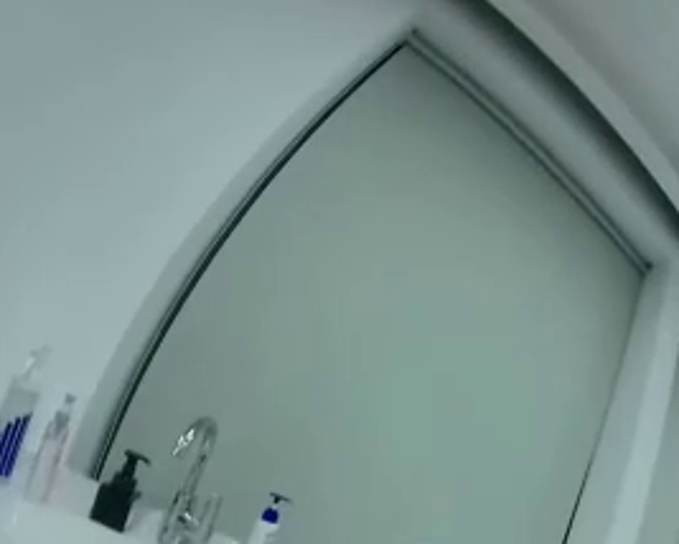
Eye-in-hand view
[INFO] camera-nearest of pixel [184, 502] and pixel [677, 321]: pixel [184, 502]
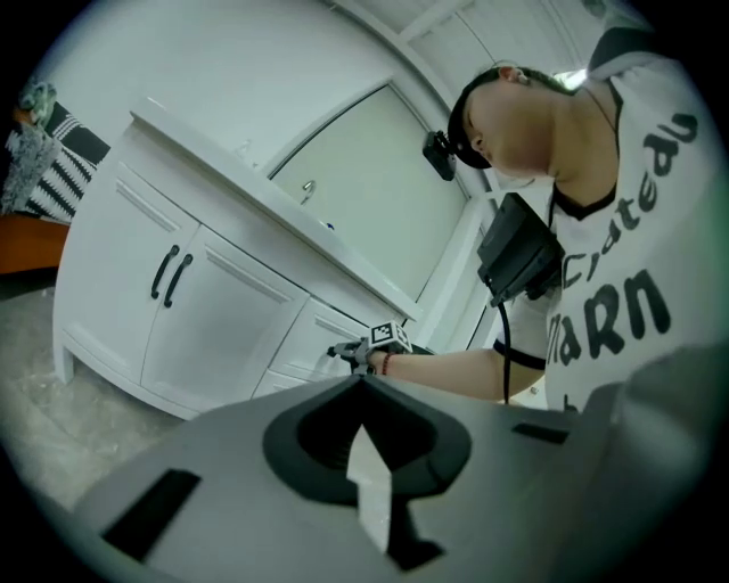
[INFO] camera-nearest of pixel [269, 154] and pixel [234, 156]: pixel [234, 156]
